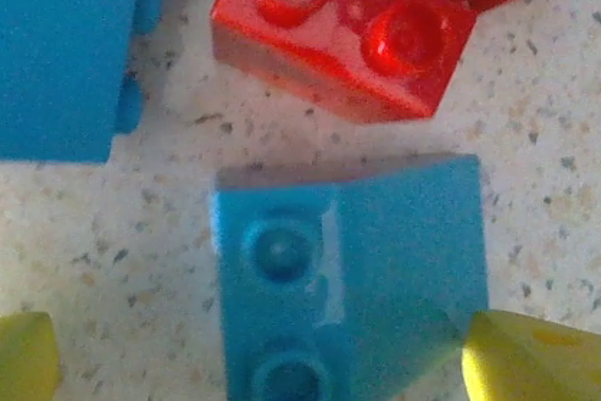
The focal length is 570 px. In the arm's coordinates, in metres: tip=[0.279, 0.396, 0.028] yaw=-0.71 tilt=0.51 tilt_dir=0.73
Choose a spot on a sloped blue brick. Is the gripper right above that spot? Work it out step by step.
Sloped blue brick: pixel (344, 283)
Where the gripper would land: (259, 339)
Error right in the picture ~ 0.008 m
Error up in the picture ~ 0.015 m
Picture right, in the arm's axes = (cos(yaw), sin(yaw)) = (cos(-0.71), sin(-0.71)) = (0.758, -0.652)
Picture up, in the arm's axes = (-sin(yaw), cos(yaw)) = (0.652, 0.758)
Move = error right * picture right + error up * picture up = 0.008 * (0.758, -0.652) + 0.015 * (0.652, 0.758) = (0.016, 0.006) m
Target = tip + move = (0.279, 0.396) + (0.016, 0.006) = (0.295, 0.402) m
Length of the move = sqrt(0.016**2 + 0.006**2) = 0.017 m
Lined up (within 0.02 m)? 0.017 < 0.02, so yes
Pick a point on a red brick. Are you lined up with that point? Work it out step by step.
Red brick: pixel (344, 30)
Where the gripper would land: (259, 339)
Error right in the picture ~ 0.008 m
Error up in the picture ~ 0.045 m
Picture right, in the arm's axes = (cos(yaw), sin(yaw)) = (cos(-0.71), sin(-0.71)) = (0.758, -0.652)
Picture up, in the arm's axes = (-sin(yaw), cos(yaw)) = (0.652, 0.758)
Move = error right * picture right + error up * picture up = 0.008 * (0.758, -0.652) + 0.045 * (0.652, 0.758) = (0.035, 0.029) m
Target = tip + move = (0.279, 0.396) + (0.035, 0.029) = (0.314, 0.425) m
Length of the move = sqrt(0.035**2 + 0.029**2) = 0.045 m
Lined up (within 0.02 m)? 0.045 >= 0.02, so no
